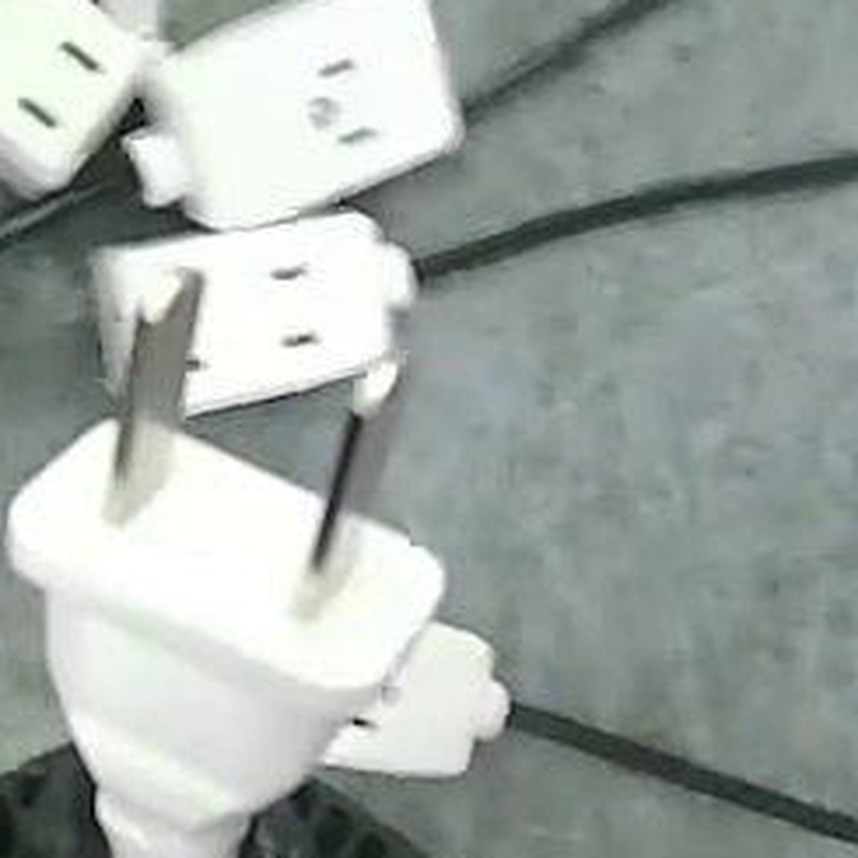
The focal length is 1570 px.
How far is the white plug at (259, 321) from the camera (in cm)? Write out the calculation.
Real size: about 3.0 cm
Opposite edges: (245, 233), (272, 399)
Apparent size = sqrt((272 - 245)^2 + (399 - 233)^2) = 168 px
Depth = focal length * real size / apparent size = 1570 * 3.0 / 168 = 28.0 cm
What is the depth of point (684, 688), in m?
0.332
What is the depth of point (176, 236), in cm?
28.9
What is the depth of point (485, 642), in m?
0.317
